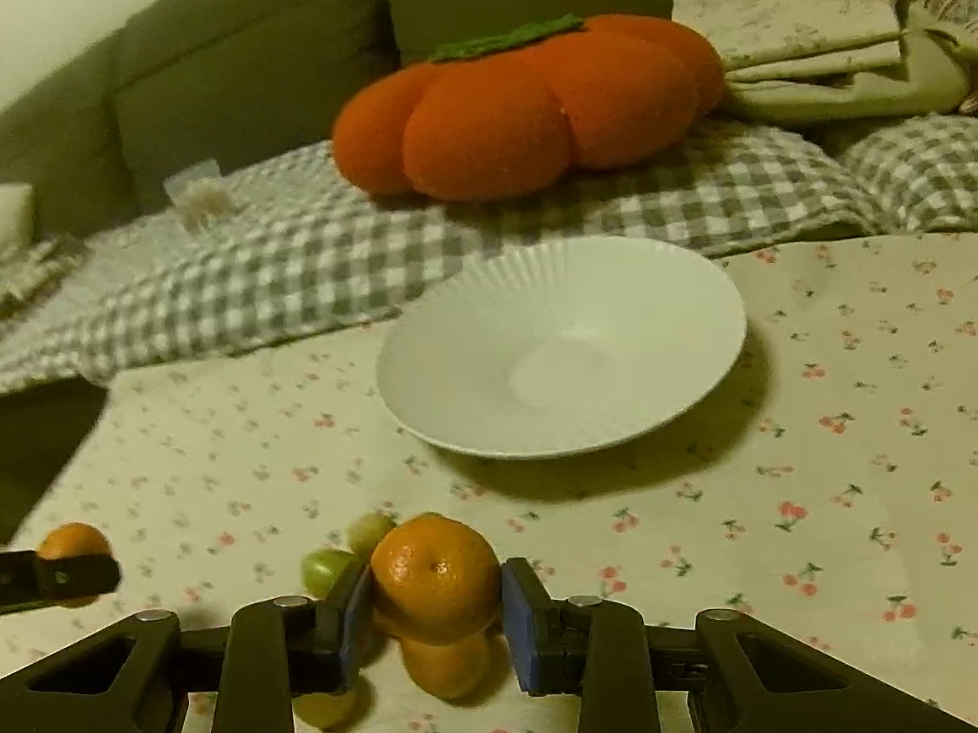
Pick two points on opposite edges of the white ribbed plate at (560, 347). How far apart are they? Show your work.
True size ≈ 20.8 cm
Edge pixels: (378, 389), (742, 306)
Apparent size = √((742 − 378)² + (389 − 306)²) = 373 px
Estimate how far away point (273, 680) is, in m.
0.074
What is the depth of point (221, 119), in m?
0.962
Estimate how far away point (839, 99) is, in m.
0.449
